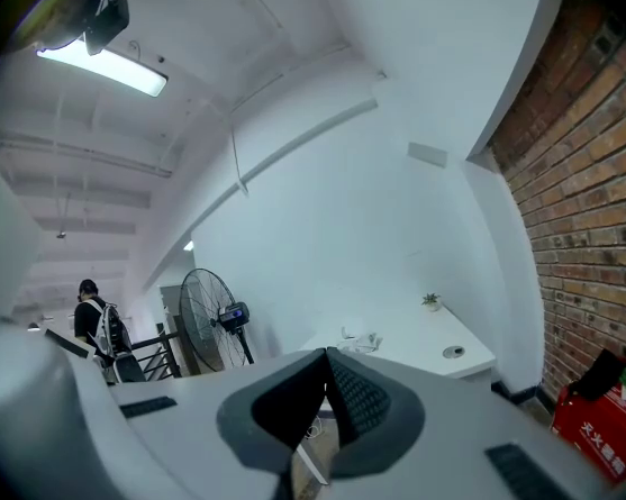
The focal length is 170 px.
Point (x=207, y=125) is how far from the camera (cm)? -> Close to 169.6 cm.
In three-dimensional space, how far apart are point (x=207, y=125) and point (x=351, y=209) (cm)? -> About 213.8 cm apart.
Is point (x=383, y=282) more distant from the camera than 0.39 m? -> Yes.
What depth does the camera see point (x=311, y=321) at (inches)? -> Looks like 41.5 in.
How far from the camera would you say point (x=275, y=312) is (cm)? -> I'd say 118.0 cm.
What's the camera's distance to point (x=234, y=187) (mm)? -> Estimated at 1394 mm.
